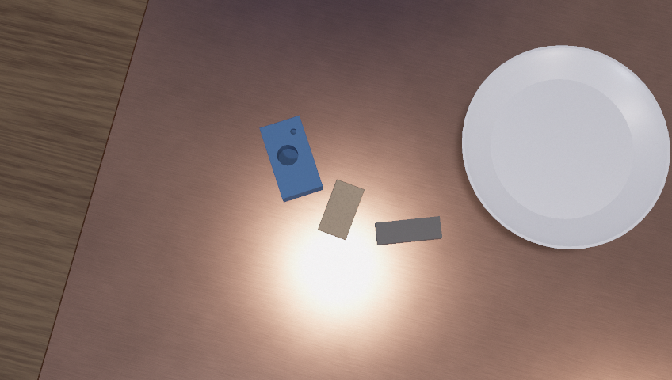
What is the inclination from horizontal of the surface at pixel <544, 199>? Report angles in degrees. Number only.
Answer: 0
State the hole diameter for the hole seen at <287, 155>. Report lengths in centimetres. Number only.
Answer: 2
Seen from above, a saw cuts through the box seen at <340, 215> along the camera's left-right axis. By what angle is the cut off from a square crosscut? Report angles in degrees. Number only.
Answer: 20
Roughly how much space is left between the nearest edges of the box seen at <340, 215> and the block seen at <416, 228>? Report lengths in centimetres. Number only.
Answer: 2
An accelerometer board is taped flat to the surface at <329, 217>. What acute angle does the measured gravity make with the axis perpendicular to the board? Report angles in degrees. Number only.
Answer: 0
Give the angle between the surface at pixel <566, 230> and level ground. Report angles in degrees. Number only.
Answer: 24
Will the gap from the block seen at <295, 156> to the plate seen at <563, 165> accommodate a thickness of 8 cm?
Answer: Yes.
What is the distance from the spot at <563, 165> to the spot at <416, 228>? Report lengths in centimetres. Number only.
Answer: 16
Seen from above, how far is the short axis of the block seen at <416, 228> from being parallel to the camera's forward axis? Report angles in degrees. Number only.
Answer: 6
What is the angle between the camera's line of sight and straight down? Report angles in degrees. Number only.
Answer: 9
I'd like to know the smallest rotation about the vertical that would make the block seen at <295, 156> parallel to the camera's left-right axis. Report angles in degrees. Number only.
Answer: 72
